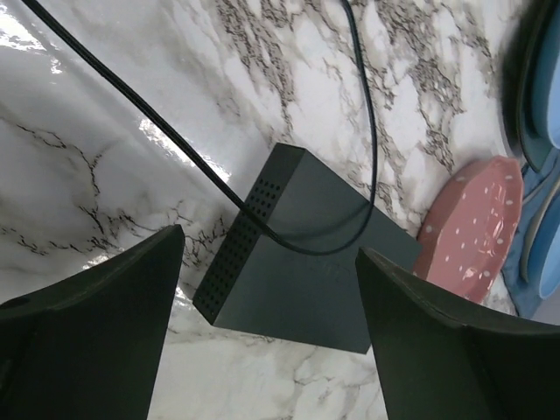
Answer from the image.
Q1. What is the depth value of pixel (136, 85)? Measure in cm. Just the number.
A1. 13.8

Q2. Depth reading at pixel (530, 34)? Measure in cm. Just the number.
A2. 33.1

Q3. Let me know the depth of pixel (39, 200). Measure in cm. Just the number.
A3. 13.0

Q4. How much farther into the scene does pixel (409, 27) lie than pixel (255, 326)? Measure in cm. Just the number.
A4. 4.0

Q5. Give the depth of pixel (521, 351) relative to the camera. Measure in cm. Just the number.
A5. 4.9

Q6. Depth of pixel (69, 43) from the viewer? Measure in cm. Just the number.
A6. 12.1

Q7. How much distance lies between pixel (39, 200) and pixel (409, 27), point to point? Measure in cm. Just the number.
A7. 23.4

